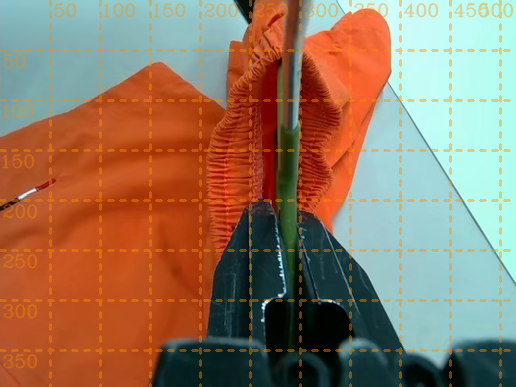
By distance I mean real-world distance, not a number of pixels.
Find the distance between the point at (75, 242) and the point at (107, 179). ~44 mm
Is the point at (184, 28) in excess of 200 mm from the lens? yes
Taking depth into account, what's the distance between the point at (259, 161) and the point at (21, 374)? Close to 174 mm.
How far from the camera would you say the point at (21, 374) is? The camera is 166 mm from the point at (21, 374).
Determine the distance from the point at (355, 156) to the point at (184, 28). It's about 187 mm.
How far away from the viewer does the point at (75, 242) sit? About 198 mm.
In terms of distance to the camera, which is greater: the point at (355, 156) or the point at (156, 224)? That's the point at (355, 156).
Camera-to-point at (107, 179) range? 211 mm from the camera.
